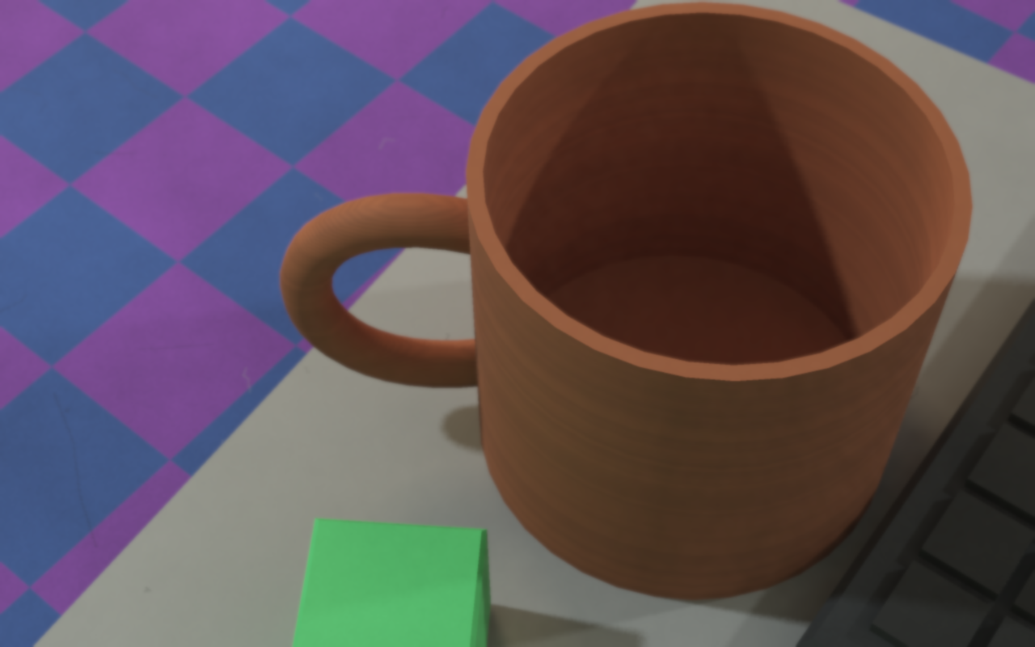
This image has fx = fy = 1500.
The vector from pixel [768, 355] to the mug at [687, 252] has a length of 32 mm.
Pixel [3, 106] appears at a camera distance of 379 mm.
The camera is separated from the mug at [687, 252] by 341 mm.
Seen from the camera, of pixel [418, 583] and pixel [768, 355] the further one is pixel [768, 355].
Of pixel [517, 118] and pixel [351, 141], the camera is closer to pixel [517, 118].
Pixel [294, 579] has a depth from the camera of 300 mm.
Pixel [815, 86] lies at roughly 289 mm from the camera.
